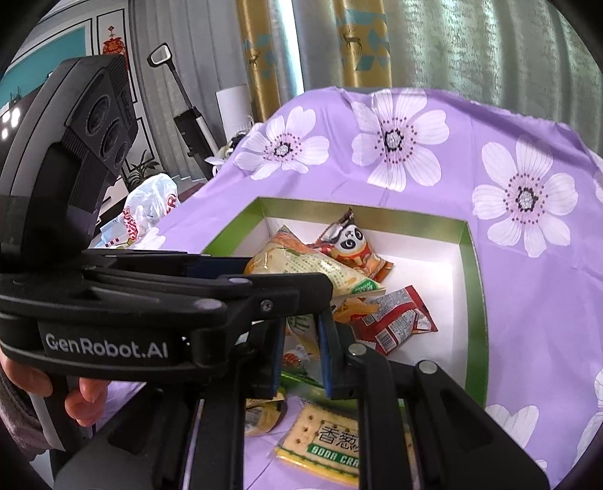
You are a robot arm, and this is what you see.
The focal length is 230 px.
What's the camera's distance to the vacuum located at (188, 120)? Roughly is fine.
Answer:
104 centimeters
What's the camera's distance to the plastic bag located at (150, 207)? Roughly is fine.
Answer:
67 centimeters
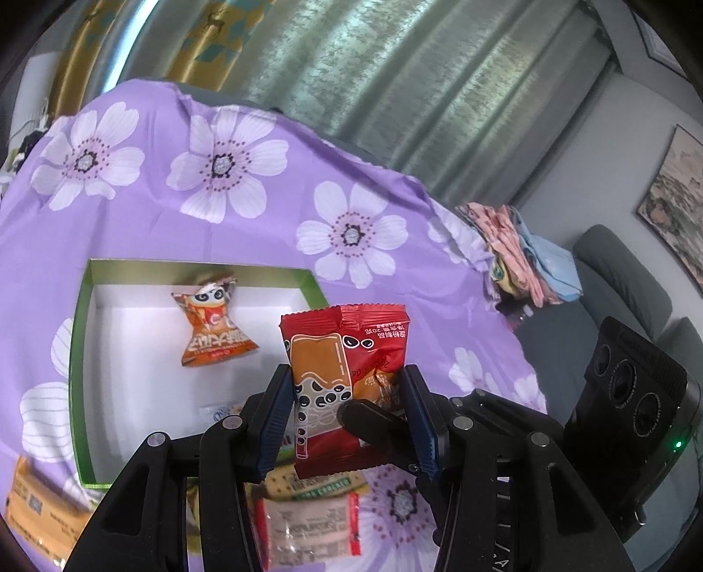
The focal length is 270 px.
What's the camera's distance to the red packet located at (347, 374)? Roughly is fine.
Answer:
12 centimeters
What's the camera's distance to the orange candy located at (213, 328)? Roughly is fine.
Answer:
23 centimeters
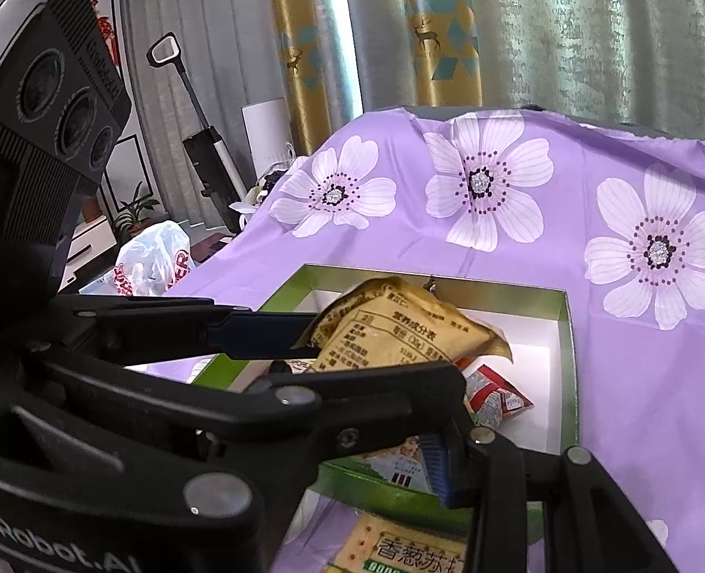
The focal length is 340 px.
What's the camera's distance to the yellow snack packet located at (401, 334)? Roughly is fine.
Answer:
9 centimeters
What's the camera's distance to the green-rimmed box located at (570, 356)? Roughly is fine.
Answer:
20 centimeters
